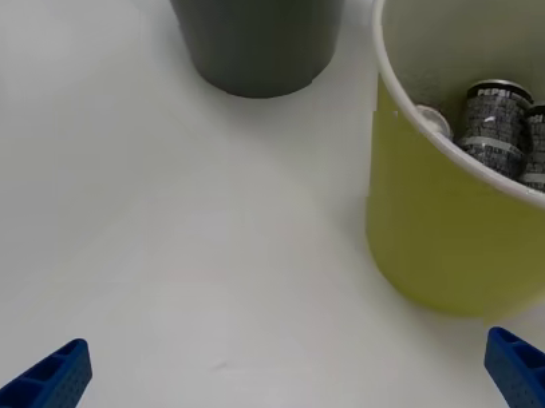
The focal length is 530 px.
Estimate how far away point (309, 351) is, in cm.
40.7
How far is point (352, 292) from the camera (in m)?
0.43
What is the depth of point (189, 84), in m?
0.54
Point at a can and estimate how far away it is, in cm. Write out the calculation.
Location: (494, 126)
Opposite edges: (463, 120), (525, 132)
Apparent size = sqrt((525 - 463)^2 + (132 - 120)^2) = 63 px
Physical size: about 4.5 cm
Distance from the camera = focal length * physical size / apparent size = 530 * 4.5 / 63 = 37.9 cm
